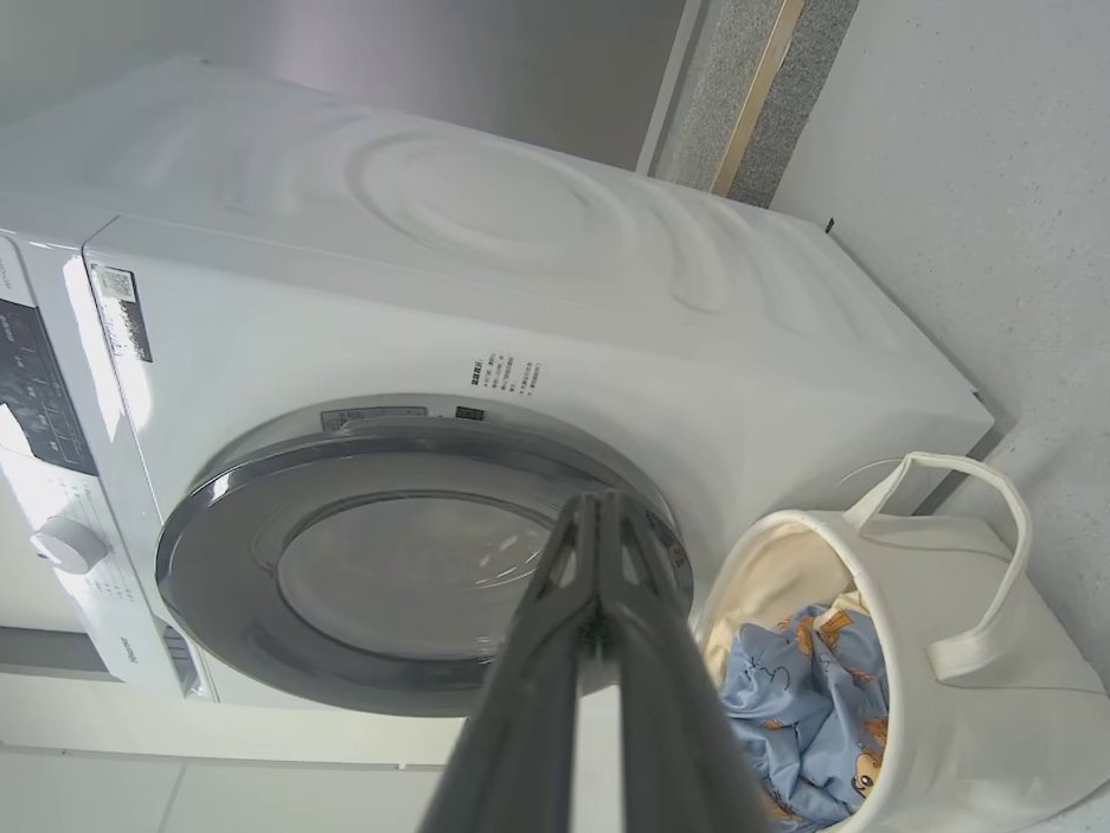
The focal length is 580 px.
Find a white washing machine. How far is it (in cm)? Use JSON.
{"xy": [333, 324], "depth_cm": 38.4}
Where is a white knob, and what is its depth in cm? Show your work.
Pixel: (69, 546)
Edge pixels: (43, 526), (94, 564)
Size in pixels = √((94 - 43)² + (564 - 526)²) = 64 px
Actual size ≈ 5.1 cm
Depth = focal length · actual size / size in pixels = 580 · 5.1 / 64 = 46.2 cm
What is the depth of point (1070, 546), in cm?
45.8
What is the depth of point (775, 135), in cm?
93.4
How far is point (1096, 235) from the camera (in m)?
0.47
